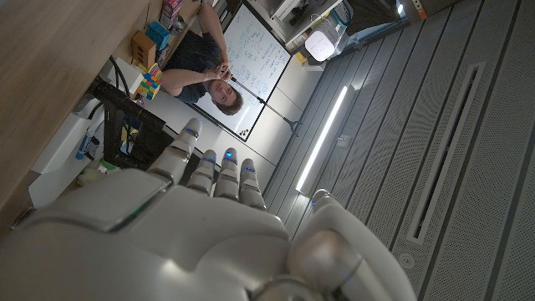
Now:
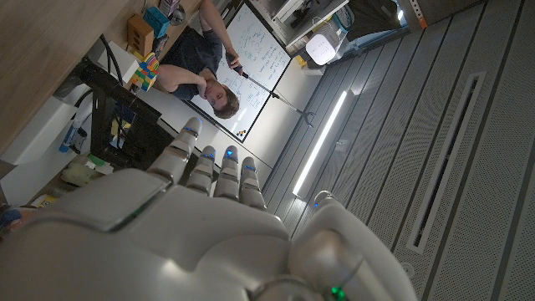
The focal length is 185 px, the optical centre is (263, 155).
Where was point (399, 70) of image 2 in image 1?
[400, 63]
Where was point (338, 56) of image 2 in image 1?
[338, 51]
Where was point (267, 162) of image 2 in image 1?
[270, 159]
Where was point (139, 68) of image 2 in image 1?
[143, 80]
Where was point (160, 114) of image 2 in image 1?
[164, 122]
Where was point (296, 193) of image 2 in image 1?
[299, 189]
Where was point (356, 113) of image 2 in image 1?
[357, 108]
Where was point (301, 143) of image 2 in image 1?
[303, 140]
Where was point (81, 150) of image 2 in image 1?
[94, 156]
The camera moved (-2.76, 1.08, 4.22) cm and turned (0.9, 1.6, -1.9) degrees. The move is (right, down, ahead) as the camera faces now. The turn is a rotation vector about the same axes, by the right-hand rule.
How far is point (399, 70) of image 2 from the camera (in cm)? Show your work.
Match in image 1: (400, 63)
Lens distortion: small, but non-square pixels can throw off triangulation
Estimated depth ≈ 180.7 cm
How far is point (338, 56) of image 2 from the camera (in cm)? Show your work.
Match in image 1: (338, 51)
Lens distortion: small, but non-square pixels can throw off triangulation
Estimated depth ≈ 237.8 cm
